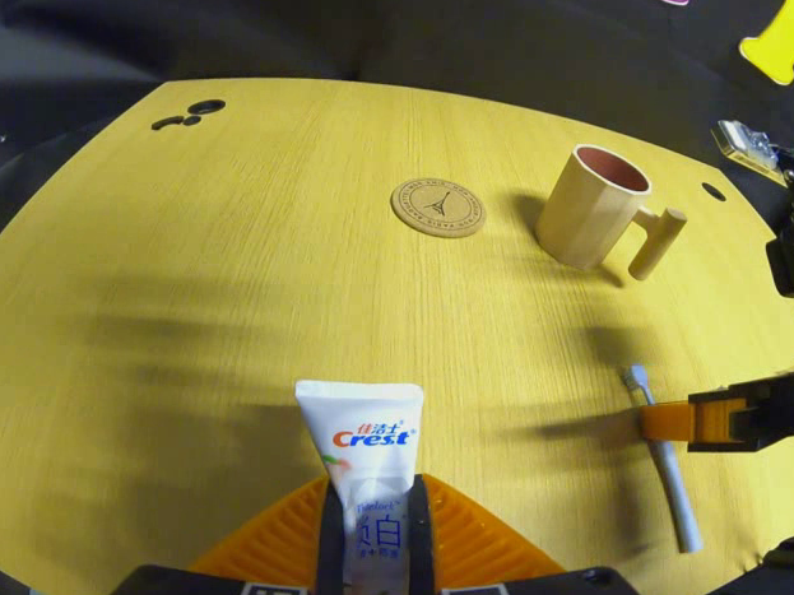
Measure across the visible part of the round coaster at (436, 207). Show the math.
Physical span ≈ 9.2 cm
Opposite edges: (392, 192), (483, 222)
Span in the image = √((483 − 392)² + (222 − 192)²) = 96 px
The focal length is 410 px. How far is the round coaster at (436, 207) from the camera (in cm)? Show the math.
Depth = focal length × physical span / span in the image = 410 × 9.2 / 96 = 39.3 cm
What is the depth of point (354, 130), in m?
0.46
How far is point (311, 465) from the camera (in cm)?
21.1
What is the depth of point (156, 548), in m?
0.16
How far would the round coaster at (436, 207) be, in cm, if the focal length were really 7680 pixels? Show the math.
Depth = focal length × physical span / span in the image = 7680 × 9.2 / 96 = 736.0 cm
